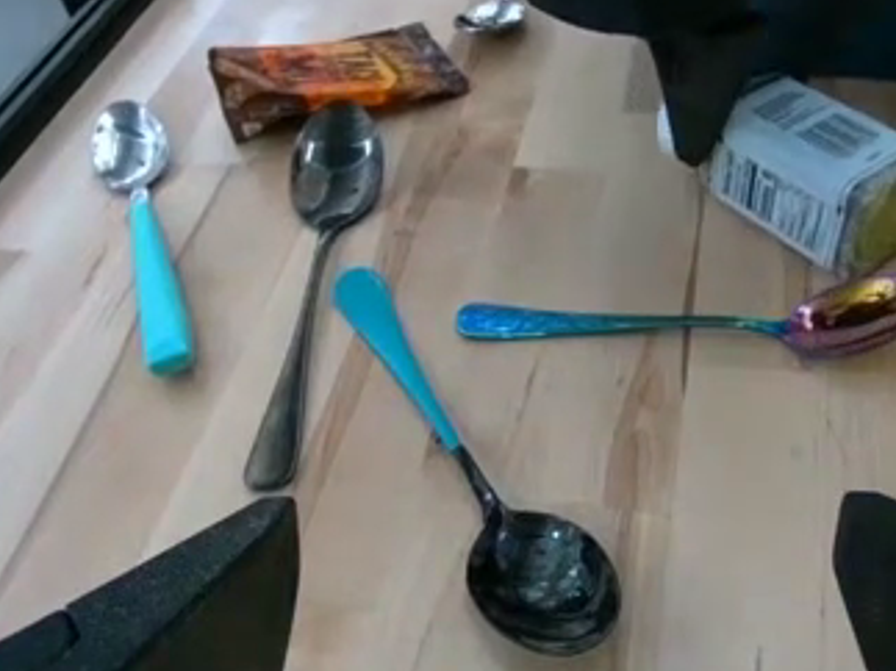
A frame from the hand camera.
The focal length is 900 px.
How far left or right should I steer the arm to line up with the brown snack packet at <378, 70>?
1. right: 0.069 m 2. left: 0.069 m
2
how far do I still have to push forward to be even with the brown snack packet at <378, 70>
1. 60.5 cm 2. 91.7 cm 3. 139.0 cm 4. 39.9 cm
4
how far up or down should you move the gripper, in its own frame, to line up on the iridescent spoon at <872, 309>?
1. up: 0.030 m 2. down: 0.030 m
2
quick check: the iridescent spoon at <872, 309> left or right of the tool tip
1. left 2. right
2
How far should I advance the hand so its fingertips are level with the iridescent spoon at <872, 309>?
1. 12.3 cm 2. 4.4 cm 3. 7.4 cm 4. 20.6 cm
4
